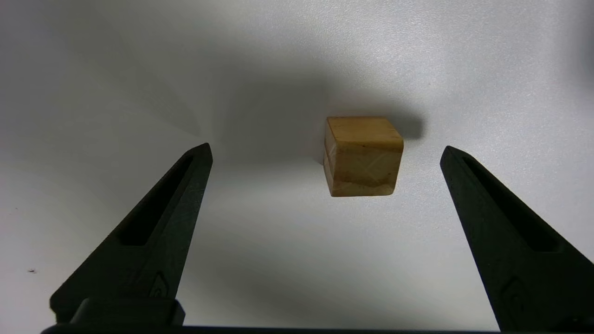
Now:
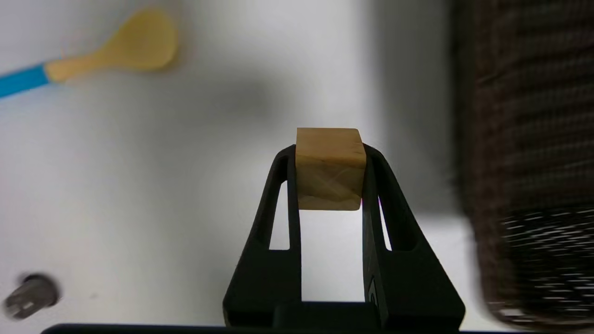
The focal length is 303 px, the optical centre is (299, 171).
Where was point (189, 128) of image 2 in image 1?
out of view
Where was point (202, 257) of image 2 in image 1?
[236, 175]
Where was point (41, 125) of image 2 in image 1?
out of view
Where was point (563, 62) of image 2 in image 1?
out of view
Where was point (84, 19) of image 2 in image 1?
out of view
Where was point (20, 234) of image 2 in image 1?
out of view
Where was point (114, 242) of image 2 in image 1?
[62, 161]
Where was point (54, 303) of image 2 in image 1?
out of view
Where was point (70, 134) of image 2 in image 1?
out of view
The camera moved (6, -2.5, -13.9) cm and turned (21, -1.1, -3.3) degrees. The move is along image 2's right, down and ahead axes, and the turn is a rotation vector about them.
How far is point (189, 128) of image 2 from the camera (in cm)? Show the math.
Match in image 1: out of view, so can't triangulate
Depth by eye ≈ 25.8 cm
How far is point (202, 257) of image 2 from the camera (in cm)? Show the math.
Match in image 1: (236, 175)
Lens distortion: small
With the camera's turn undone = (236, 175) rotated by (-21, 1.1, 3.3) degrees = (234, 288)
Shift in x = 234 - 202 = 32 px
Pixels from centre = 234 - 299 = -65 px
Depth = (focal length × move right - pixels from centre × move ahead) / shift = (303 × 6 - (-65) × (-13.9)) / 32 = (1818 - 903.5) / 32 = 914.5 / 32 = 28.6 cm
